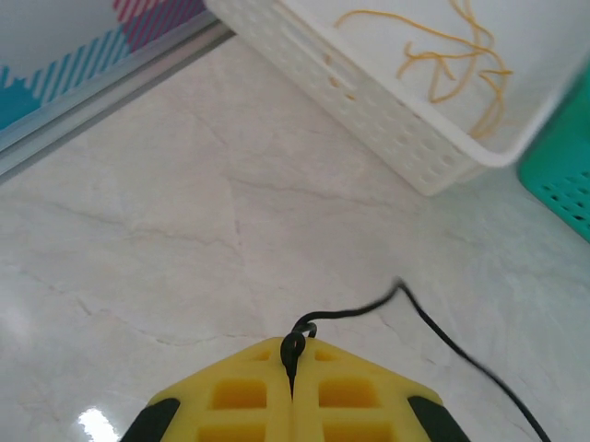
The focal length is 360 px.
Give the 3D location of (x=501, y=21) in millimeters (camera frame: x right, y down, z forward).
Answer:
(190, -180, 322)

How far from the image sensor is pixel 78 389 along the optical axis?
0.206 meters

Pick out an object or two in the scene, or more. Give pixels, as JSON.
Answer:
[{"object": "thin black wire", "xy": [355, 312]}]

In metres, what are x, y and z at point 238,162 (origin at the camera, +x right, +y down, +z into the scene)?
(-0.036, -0.042, 0.256)

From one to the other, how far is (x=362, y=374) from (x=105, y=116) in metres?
0.257

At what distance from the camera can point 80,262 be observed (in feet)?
0.737

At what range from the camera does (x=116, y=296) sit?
0.222 metres

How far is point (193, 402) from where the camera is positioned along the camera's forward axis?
6.2 cm

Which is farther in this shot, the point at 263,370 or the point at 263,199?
the point at 263,199

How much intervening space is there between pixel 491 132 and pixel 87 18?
31.0 centimetres

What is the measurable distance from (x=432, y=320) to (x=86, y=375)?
21.9 centimetres

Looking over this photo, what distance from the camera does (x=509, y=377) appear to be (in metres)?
0.240

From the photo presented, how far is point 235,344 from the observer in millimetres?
223

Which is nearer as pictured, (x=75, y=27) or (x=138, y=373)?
(x=138, y=373)

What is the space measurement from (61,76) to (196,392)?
30.9cm

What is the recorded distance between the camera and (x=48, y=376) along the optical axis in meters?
0.205

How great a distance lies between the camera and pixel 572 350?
0.822 feet

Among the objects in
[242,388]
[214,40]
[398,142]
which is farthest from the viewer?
[214,40]
